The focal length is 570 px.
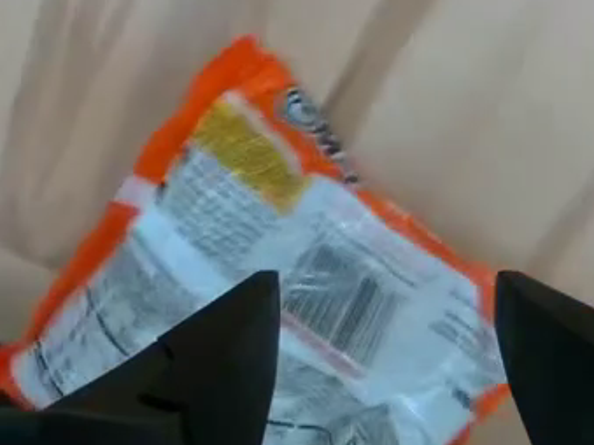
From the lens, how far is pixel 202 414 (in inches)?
2.56

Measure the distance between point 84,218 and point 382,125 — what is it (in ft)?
0.323

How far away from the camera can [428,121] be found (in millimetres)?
182

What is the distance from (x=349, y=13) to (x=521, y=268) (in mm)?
108

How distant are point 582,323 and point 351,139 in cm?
11.2

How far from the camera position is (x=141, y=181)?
0.170m

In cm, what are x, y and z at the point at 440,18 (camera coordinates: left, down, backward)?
(-4.5, -6.4, -17.3)

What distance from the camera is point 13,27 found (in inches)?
6.43

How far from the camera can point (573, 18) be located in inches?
6.93

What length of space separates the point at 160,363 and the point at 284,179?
10.0 centimetres

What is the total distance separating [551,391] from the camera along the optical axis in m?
0.082

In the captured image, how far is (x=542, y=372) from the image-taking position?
0.278 ft

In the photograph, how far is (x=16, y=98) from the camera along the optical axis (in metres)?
0.169

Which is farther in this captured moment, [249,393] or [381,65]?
[381,65]

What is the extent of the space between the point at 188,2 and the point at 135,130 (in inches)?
1.62

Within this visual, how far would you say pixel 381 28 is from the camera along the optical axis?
0.564 ft

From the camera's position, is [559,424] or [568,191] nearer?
[559,424]

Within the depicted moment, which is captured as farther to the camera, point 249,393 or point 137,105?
point 137,105

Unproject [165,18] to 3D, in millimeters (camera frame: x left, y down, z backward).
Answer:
(38, -60, -166)

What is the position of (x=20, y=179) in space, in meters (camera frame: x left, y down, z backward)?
(0.083, -0.013, -0.176)

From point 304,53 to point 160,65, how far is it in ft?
0.141
